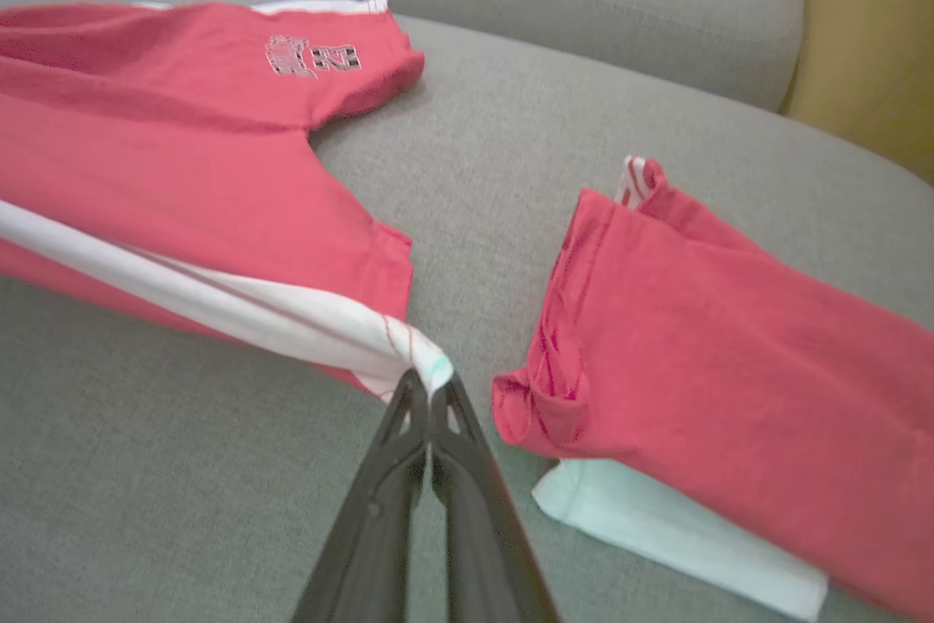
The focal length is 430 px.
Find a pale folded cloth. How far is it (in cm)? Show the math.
Location: (674, 536)
Edge pixels: (546, 473), (824, 598)
Apparent span = √((824 − 546)² + (598 − 473)²) = 305 px
Real span ≈ 13.7 cm
Depth = focal length × real span ÷ apparent span = 430 × 13.7 ÷ 305 = 19.3 cm
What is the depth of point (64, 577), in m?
0.190
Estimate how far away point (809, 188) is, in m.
0.283
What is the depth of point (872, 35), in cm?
34.8
